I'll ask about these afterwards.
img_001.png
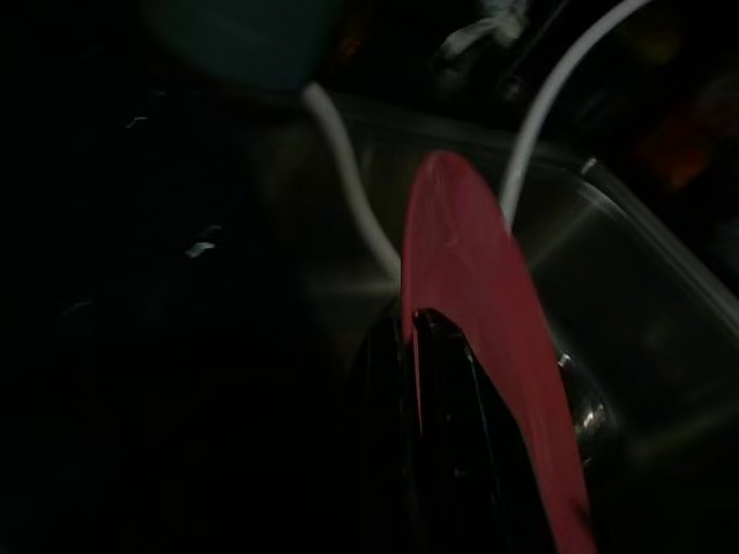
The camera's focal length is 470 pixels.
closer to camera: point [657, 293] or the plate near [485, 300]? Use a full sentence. Between point [657, 293] and the plate near [485, 300], the lens is nearest to the plate near [485, 300].
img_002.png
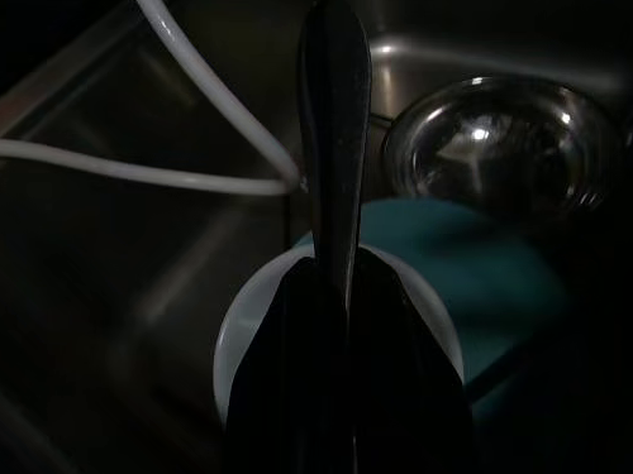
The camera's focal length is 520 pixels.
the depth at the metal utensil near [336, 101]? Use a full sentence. From where the picture was taken, the metal utensil near [336, 101] is about 10.1 cm away.
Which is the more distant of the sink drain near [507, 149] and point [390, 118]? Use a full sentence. Ranking the sink drain near [507, 149] and point [390, 118] by depth, the farther comes out as point [390, 118].
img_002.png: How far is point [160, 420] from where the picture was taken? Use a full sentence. The camera's distance to point [160, 420] comes out to 36.8 cm.
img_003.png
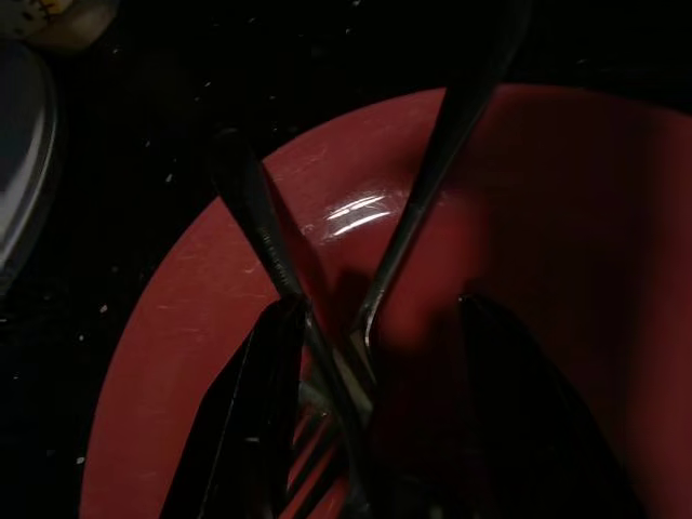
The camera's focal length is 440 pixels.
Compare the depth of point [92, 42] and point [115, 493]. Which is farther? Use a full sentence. As for point [92, 42] and point [115, 493], the farther away is point [92, 42].
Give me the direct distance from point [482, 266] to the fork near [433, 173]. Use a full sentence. Between point [482, 266] and the fork near [433, 173], the distance is 2.9 cm.
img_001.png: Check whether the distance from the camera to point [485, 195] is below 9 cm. No
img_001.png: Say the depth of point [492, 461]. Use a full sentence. The z-distance from the camera to point [492, 461] is 6.8 cm.
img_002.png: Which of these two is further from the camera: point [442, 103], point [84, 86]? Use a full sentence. Looking at point [442, 103] and point [84, 86], the one further back is point [442, 103].
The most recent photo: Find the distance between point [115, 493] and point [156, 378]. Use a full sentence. The distance separating point [115, 493] and point [156, 378] is roughly 3.5 cm.
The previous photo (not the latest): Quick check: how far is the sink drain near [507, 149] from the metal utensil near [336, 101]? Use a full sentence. Going straight from the sink drain near [507, 149] to the metal utensil near [336, 101] covers 34.0 cm.
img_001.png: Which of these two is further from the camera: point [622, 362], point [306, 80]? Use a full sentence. Of point [622, 362] and point [306, 80], the one sitting further away is point [622, 362].
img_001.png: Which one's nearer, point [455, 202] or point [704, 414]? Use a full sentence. From the camera's viewpoint, the closer of point [455, 202] and point [704, 414] is point [455, 202].
